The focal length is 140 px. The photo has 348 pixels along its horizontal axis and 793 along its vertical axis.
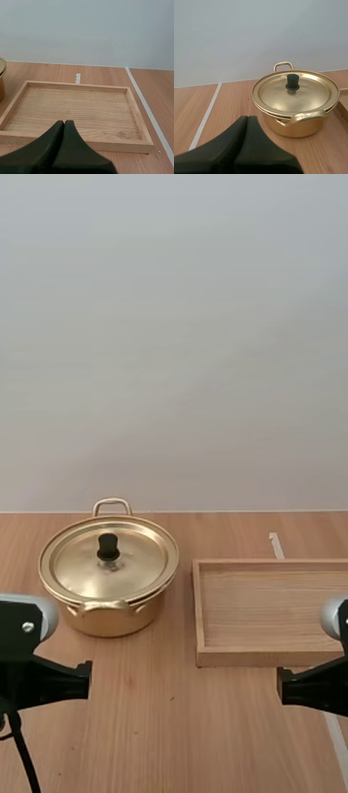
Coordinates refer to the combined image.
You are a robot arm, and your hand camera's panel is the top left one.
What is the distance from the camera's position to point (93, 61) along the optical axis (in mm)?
478

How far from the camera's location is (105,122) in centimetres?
27.5

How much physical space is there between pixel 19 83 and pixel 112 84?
0.835ft

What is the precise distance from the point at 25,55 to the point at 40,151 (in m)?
0.46

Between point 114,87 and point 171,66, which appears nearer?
point 114,87

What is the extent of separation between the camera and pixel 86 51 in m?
0.46

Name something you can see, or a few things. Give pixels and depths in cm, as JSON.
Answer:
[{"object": "tray", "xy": [89, 125], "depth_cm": 26.5}]

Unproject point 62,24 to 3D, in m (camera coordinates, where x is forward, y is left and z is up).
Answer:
(0.409, 0.071, 0.185)

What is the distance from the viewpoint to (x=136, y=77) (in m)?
0.44

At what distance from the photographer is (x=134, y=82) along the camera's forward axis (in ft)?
1.38

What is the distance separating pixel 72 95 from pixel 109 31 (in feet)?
0.76

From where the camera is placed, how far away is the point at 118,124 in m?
0.27

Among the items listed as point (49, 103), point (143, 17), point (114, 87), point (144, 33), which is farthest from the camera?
point (144, 33)

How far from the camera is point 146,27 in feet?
1.38

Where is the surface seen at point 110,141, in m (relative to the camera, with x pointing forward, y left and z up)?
(0.223, -0.037, -0.087)

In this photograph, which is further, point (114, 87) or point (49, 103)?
point (114, 87)

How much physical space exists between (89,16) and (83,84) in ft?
0.66

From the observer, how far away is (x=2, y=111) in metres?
0.28
